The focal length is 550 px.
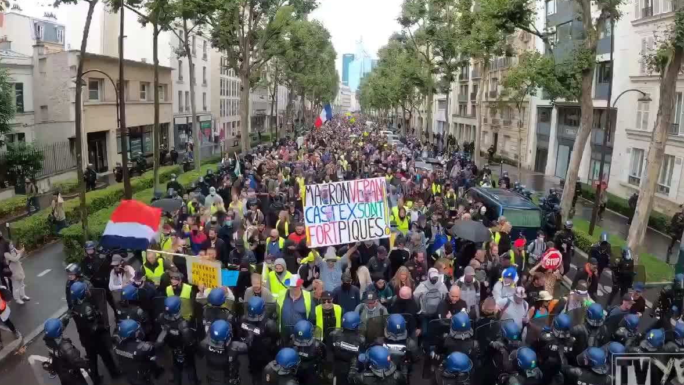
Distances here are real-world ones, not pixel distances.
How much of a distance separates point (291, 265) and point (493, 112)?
4062 cm

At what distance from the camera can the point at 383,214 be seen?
405 inches

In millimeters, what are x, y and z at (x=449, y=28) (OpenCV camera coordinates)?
(6922, -10526, 35178)

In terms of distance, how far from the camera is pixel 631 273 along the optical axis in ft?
34.9

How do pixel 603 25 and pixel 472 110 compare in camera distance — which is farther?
pixel 472 110

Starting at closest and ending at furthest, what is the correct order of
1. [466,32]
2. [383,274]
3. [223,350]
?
[223,350]
[383,274]
[466,32]

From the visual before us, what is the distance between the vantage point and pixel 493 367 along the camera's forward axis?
6753 millimetres

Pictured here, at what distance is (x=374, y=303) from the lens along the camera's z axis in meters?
7.09

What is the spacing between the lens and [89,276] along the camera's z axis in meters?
9.00

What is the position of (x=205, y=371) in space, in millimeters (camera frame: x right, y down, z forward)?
(-2052, 2692, 8197)

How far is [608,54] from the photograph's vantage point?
29.6 metres

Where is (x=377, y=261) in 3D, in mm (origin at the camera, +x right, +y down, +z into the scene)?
(609, 1179, 9329)

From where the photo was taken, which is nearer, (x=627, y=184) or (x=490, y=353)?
(x=490, y=353)

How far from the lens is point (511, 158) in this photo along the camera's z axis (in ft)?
149

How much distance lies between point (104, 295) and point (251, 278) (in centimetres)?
212

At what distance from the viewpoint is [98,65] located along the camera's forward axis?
104 feet

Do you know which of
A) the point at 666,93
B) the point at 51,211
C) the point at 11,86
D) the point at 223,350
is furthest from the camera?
the point at 11,86

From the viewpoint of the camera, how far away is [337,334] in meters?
6.51

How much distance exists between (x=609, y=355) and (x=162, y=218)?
43.2 ft

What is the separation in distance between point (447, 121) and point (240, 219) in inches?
1215

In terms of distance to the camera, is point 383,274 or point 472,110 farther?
point 472,110

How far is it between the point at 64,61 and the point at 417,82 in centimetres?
2730

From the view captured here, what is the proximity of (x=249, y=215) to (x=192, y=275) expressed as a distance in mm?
3735
